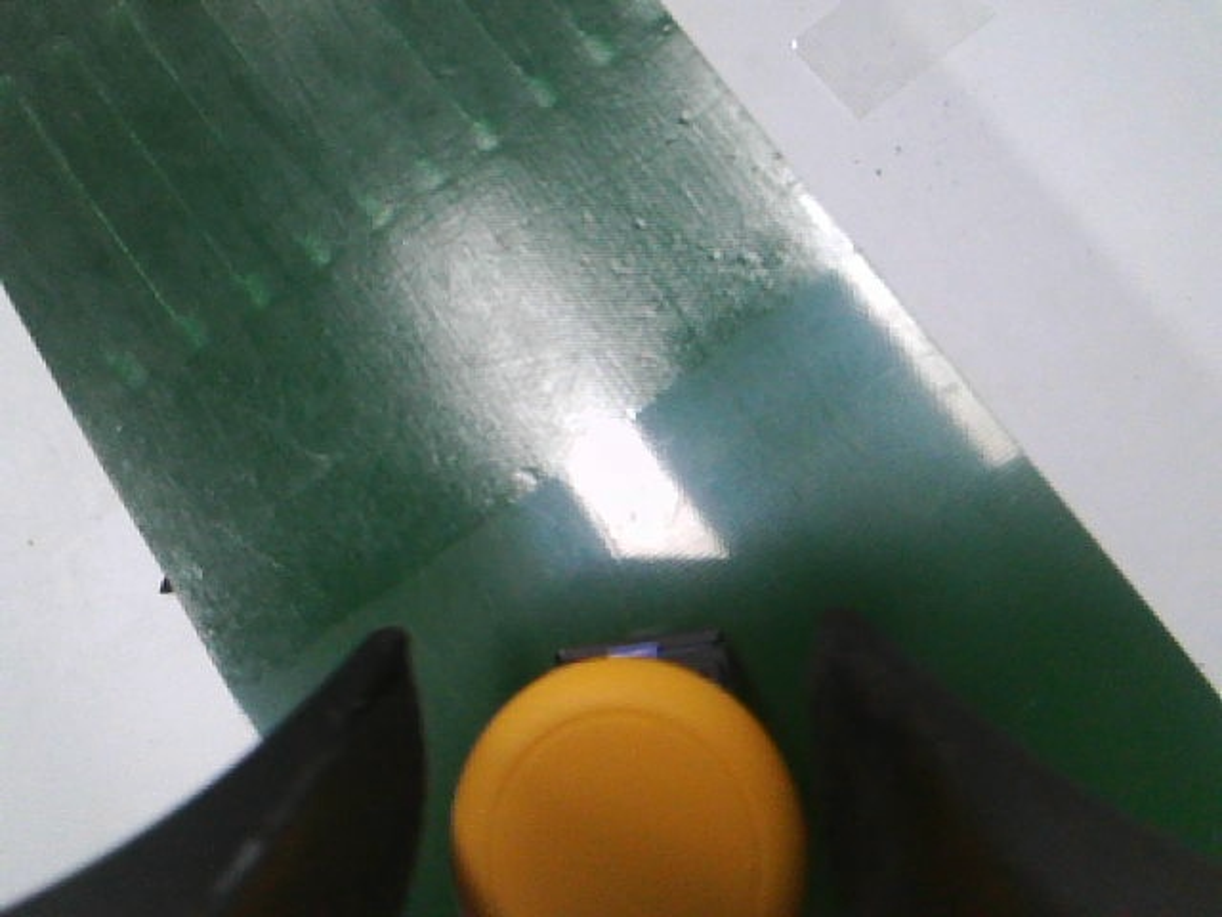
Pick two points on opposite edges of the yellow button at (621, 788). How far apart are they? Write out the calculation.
True size ≈ 4.1 cm
Opposite edges: (459, 788), (793, 788)
Size in pixels = 793 - 459 = 334 px
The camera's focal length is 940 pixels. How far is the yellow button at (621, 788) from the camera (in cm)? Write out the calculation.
Depth = focal length * true size / size in pixels = 940 * 4.1 / 334 = 11.5 cm
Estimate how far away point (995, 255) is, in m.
0.253
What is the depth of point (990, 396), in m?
0.247
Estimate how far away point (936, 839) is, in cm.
7.7
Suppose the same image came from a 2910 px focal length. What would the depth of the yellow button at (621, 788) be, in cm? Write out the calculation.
Depth = focal length * true size / size in pixels = 2910 * 4.1 / 334 = 35.7 cm
